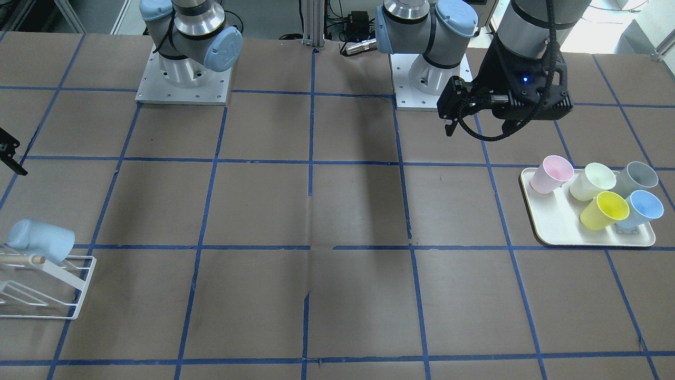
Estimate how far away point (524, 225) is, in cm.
90.5
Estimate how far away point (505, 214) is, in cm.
91.6
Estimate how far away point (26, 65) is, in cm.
109.5
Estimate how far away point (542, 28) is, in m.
0.386
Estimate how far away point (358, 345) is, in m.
0.751
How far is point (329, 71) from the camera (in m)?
1.147
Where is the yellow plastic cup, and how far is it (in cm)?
(609, 208), 88.7 cm
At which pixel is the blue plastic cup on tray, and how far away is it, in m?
(644, 207), 0.890 m
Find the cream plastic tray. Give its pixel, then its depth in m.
(555, 216), 0.921 m
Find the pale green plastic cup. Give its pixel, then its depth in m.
(596, 178), 0.928 m
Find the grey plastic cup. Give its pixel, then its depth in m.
(638, 175), 0.927 m
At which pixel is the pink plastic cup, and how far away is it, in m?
(554, 170), 0.940 m
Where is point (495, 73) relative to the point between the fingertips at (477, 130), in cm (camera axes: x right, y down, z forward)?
-2.5, -4.9, -12.8
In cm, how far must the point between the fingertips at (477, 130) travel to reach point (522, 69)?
16.0
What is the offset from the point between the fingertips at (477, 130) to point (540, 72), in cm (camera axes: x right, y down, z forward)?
0.8, -3.7, -16.7
